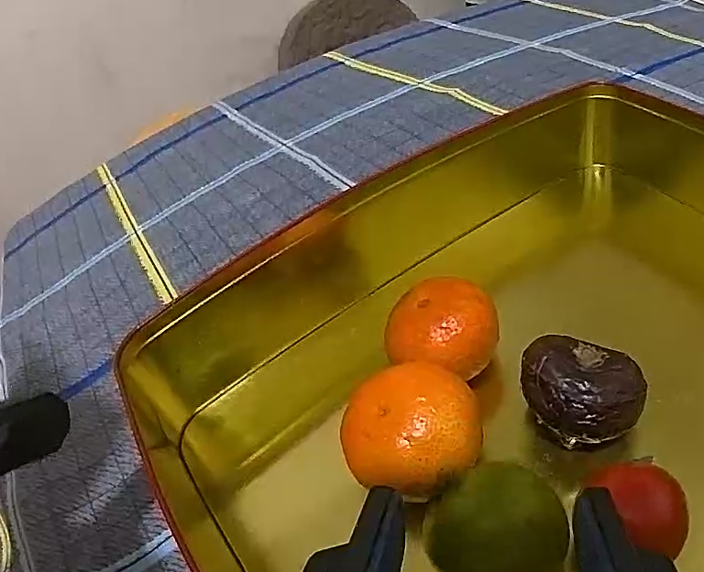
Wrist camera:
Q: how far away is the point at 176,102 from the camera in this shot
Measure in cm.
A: Around 149.3 centimeters.
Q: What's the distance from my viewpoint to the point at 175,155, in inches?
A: Around 15.9 inches.
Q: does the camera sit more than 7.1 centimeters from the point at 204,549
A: Yep.
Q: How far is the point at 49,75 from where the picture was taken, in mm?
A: Around 1283 millimeters.
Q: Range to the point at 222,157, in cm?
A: Around 37.7 centimeters.
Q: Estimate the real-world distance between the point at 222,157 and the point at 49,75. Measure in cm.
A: Around 126.7 centimeters.
